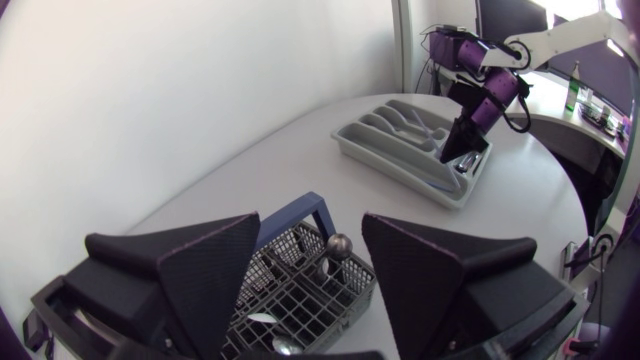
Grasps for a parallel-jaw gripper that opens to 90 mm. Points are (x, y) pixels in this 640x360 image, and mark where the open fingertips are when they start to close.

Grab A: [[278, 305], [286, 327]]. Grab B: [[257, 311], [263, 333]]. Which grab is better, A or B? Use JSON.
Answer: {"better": "B", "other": "slips"}

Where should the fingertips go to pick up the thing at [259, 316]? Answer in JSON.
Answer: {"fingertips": [[237, 324], [296, 315]]}

